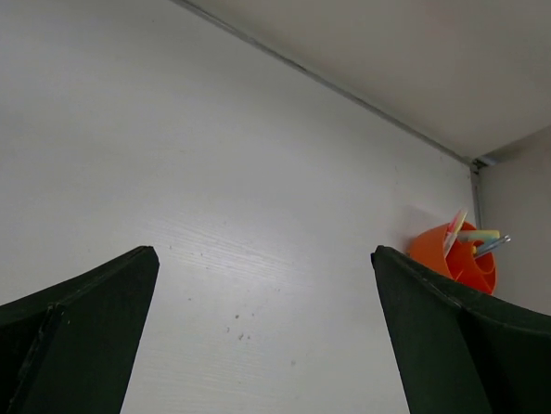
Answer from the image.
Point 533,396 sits 2.3 in from the camera.
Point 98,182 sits 18.5 in from the camera.
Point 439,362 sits 3.6 in from the camera.
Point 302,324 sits 21.5 in from the camera.
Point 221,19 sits 26.5 in from the camera.
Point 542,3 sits 22.4 in from the camera.
